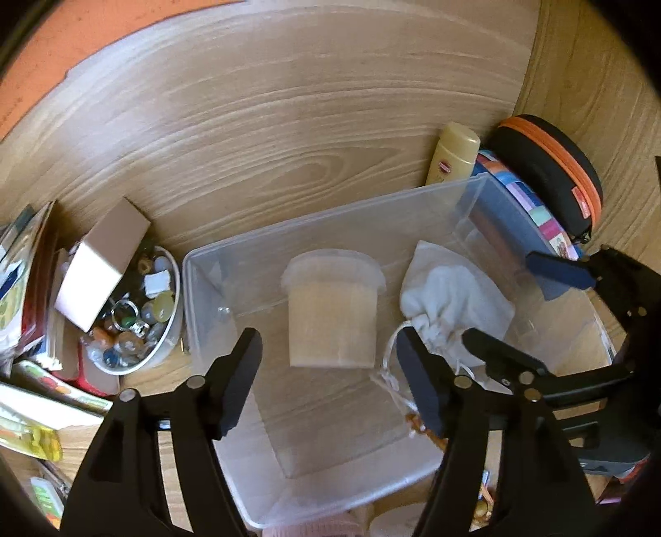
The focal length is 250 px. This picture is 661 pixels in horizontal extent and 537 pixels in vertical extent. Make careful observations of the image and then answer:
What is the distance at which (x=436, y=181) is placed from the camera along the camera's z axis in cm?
23.8

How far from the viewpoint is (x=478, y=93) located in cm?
19.0

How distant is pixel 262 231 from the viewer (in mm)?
151

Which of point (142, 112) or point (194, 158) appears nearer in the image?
point (142, 112)

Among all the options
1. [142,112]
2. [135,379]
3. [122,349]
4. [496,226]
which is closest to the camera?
[142,112]

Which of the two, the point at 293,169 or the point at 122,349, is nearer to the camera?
the point at 122,349

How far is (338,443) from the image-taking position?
0.481 ft

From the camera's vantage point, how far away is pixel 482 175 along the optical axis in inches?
7.45

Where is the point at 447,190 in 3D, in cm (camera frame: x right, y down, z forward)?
(9.5, -6.3, 18.4)

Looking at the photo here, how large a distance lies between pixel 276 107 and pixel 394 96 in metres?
0.100

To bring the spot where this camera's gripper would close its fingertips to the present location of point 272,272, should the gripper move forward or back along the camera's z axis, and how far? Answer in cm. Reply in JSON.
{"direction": "forward", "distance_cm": 5.2}

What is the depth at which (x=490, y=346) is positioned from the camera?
4.14 inches

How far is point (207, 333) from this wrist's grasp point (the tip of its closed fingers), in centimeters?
7.1

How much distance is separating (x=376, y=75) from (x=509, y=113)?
0.710 ft

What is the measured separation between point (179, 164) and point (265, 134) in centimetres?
6.6

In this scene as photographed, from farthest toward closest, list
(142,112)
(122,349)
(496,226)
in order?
(496,226) > (122,349) > (142,112)

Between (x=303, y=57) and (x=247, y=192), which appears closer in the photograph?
(x=303, y=57)

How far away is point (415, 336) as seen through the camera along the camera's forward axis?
0.105 meters

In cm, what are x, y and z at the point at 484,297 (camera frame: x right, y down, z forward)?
(11.3, 2.1, 16.1)

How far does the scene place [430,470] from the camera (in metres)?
0.131

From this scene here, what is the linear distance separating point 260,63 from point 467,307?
0.697 ft

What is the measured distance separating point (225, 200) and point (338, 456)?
212 mm

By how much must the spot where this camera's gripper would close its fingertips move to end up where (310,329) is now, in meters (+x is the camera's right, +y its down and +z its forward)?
(-0.011, -0.001, 0.006)

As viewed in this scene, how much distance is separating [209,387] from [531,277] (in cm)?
25.7

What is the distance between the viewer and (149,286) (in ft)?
0.469

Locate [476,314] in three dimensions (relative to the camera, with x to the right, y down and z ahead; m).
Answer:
(0.102, 0.033, 0.155)

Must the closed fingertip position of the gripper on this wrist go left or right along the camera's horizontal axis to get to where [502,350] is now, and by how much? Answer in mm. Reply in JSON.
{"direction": "right", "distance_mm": 83}
